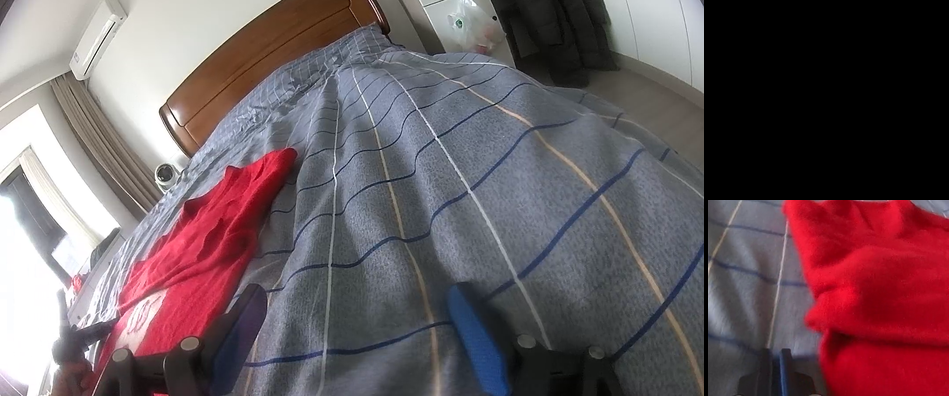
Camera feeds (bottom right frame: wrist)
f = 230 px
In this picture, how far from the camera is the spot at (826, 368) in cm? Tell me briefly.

Somewhere near 11.7 centimetres.

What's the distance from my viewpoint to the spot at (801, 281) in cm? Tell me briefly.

Somewhere near 16.0 centimetres.

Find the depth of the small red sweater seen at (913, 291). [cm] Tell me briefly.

15.8 centimetres or so.

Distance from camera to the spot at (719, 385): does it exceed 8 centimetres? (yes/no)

yes

